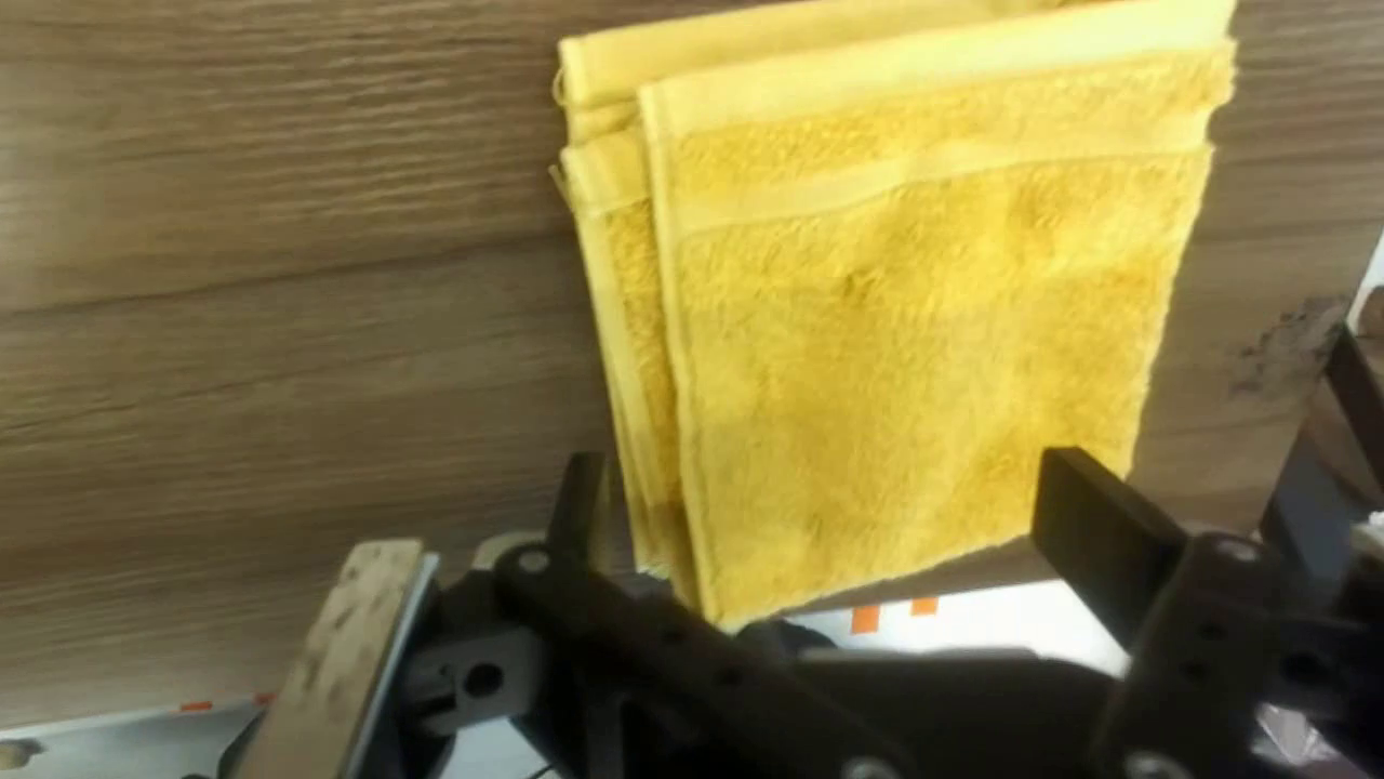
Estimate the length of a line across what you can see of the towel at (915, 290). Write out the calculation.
Actual size ≈ 16.9 cm
Endpoints: (601, 339), (1182, 249)
Size in the image = √((1182 - 601)² + (339 - 249)²) = 588 px
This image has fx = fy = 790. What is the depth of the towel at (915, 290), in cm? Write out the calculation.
Distance from the camera = focal length · actual size / size in the image = 790 · 16.9 / 588 = 22.7 cm
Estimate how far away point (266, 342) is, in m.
0.22
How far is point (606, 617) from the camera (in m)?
0.09
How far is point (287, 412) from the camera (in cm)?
23.2
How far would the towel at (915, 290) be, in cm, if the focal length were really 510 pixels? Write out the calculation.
Distance from the camera = focal length · actual size / size in the image = 510 · 16.9 / 588 = 14.7 cm
